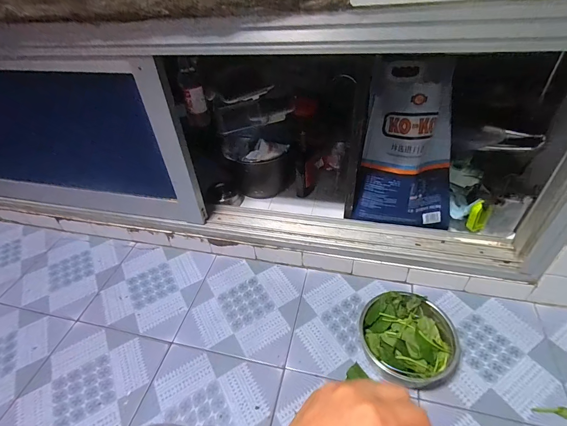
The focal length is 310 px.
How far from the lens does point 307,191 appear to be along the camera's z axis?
3.558 feet

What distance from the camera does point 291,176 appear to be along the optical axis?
1054mm

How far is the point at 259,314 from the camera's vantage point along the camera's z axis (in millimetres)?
854

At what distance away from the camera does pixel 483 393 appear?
2.219 feet

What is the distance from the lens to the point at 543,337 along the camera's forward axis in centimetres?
74.9

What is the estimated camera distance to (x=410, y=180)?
83.2 cm

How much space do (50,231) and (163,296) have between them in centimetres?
55.5

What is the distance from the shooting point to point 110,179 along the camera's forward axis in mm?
1262

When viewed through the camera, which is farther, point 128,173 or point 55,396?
point 128,173

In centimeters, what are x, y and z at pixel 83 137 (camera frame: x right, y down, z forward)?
(-68.3, -25.7, 107.4)

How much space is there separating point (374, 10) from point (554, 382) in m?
0.838

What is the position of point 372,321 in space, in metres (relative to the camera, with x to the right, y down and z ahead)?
(0.219, 0.267, 0.774)

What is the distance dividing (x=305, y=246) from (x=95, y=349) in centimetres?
60.8

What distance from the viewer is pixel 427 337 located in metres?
0.726

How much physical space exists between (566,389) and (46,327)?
126.4 cm

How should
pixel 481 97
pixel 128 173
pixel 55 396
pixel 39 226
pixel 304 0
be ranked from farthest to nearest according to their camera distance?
1. pixel 128 173
2. pixel 39 226
3. pixel 481 97
4. pixel 55 396
5. pixel 304 0

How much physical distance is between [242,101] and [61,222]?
0.801m

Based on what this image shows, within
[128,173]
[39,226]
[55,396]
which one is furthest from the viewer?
[128,173]

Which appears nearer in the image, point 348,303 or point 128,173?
point 348,303

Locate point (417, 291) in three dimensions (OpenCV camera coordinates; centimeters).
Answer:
(36.9, 21.6, 86.7)

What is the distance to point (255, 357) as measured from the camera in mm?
769

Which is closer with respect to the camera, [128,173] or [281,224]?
[281,224]

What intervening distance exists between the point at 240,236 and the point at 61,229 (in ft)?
2.242
